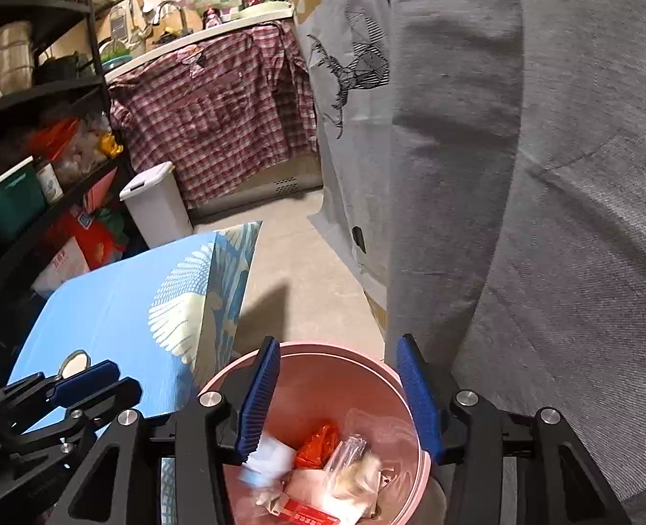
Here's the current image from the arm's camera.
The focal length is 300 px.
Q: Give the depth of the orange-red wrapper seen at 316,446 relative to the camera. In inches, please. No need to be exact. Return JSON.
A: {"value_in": 15}
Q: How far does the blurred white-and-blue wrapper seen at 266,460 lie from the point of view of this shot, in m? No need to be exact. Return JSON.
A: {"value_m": 0.32}
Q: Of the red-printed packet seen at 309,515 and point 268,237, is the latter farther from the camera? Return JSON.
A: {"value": true}
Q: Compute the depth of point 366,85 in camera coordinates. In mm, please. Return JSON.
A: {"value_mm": 311}
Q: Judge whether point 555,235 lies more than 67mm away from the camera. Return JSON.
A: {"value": true}
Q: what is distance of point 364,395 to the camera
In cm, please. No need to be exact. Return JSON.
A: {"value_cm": 33}
